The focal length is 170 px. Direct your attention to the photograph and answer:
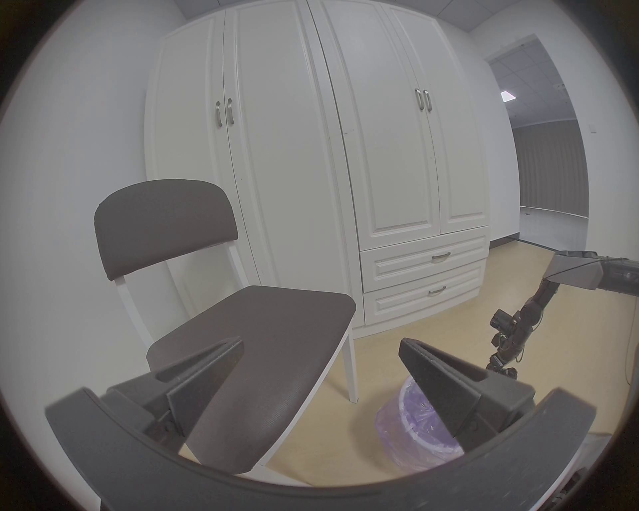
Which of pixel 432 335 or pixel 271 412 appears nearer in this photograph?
pixel 271 412

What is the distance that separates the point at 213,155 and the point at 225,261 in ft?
1.293

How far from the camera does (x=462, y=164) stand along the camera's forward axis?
0.595 m

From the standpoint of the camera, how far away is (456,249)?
2.289 feet

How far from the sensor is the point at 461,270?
0.742 m

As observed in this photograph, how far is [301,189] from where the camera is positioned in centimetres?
57.4

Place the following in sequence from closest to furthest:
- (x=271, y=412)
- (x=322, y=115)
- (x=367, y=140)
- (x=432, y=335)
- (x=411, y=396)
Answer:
(x=271, y=412)
(x=411, y=396)
(x=322, y=115)
(x=367, y=140)
(x=432, y=335)

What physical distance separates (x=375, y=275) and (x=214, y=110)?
901mm

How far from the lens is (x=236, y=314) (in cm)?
36.7

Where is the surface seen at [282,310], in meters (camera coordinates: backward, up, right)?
(-0.357, -0.117, -0.080)

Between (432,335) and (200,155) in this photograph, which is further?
(432,335)

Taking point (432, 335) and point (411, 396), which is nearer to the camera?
point (411, 396)

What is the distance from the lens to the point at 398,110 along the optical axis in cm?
51.4

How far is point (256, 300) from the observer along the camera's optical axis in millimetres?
423

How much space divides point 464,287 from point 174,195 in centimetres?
130.3

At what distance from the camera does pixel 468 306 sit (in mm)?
780

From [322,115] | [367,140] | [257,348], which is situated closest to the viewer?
[257,348]

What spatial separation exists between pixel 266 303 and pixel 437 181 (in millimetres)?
793

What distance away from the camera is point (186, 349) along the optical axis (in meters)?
0.257

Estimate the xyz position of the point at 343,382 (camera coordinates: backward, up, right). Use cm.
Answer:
(-57.9, -49.2, 9.7)

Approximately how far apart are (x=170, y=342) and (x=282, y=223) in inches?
19.01

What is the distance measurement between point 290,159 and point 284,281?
17.58 inches

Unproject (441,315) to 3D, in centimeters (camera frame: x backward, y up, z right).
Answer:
(-79.2, -32.4, 66.5)
